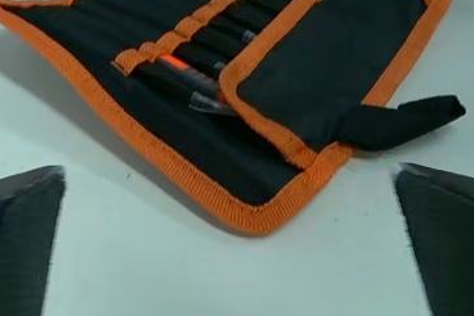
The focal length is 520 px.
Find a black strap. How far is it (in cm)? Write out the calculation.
Position in the image: (369, 128)
Edges: (335, 132), (458, 117)
Apparent size = sqrt((458 - 335)^2 + (132 - 117)^2) = 124 px
Actual size: about 4.9 cm
Depth = focal length * actual size / apparent size = 520 * 4.9 / 124 = 20.5 cm
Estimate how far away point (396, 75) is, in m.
0.227
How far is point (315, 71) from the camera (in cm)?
22.6
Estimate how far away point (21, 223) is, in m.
0.078
